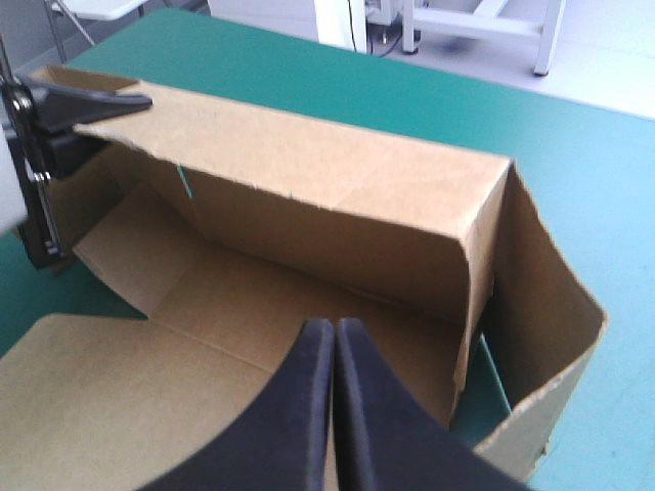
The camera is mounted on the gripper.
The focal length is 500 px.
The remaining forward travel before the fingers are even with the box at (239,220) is 31 cm.
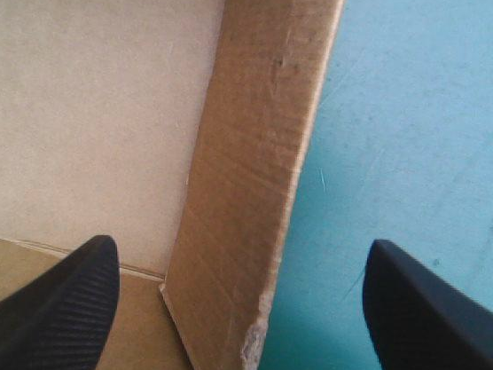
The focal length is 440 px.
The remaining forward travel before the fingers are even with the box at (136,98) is 14 cm.
